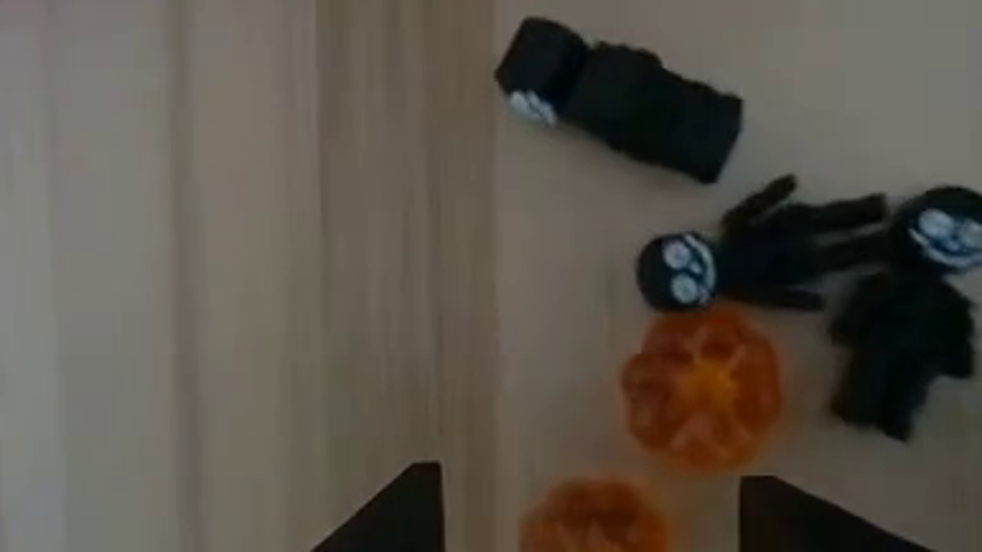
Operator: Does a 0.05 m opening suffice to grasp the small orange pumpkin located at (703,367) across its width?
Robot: Yes
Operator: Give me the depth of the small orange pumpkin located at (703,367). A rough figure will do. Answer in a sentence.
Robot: Relative to the camera, the small orange pumpkin located at (703,367) sits at a depth of 12 cm.
